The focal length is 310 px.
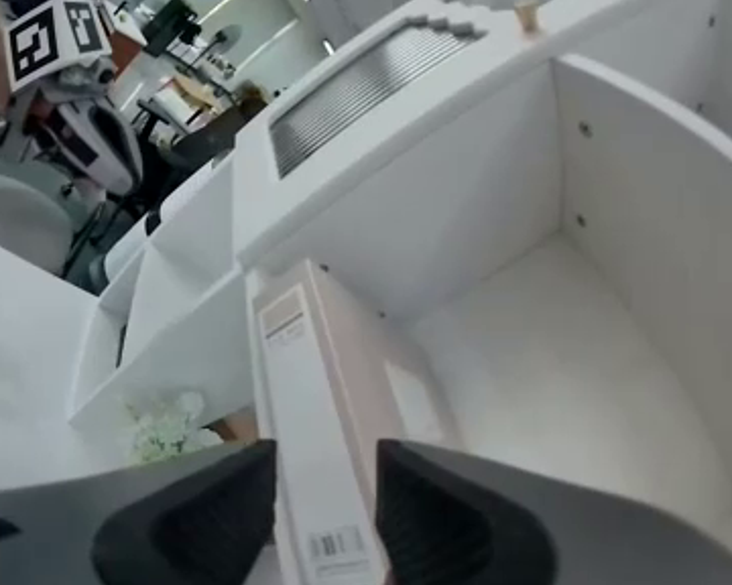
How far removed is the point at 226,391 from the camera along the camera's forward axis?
414mm

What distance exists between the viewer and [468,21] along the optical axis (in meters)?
0.248

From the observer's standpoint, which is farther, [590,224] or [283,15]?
[283,15]

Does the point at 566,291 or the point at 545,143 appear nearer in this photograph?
the point at 545,143

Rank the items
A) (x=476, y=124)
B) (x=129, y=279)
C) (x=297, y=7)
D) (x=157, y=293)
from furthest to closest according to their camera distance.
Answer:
(x=297, y=7)
(x=129, y=279)
(x=157, y=293)
(x=476, y=124)

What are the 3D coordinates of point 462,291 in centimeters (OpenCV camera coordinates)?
(13.1, -0.1, 41.2)

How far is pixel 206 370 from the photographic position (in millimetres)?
362

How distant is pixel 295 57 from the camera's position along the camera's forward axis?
5.024 m

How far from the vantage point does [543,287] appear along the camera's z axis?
0.367 metres

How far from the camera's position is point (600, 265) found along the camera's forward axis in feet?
1.064

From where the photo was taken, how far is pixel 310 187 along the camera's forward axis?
244mm

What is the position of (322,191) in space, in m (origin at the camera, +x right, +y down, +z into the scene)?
(-0.034, -0.081, 0.238)

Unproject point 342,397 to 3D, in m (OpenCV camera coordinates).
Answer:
(-0.012, 0.056, 0.158)

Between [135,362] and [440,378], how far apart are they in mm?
386

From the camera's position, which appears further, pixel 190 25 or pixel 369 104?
pixel 190 25

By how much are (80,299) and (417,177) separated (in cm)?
72.3

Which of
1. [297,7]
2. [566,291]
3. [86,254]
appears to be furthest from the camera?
[297,7]

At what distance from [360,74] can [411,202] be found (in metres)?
0.197

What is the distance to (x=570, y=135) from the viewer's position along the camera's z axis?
0.241 meters

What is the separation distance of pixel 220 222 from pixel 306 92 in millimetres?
278

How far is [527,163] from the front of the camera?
0.273 metres

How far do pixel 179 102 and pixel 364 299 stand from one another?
295.9cm

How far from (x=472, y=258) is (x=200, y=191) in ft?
1.443
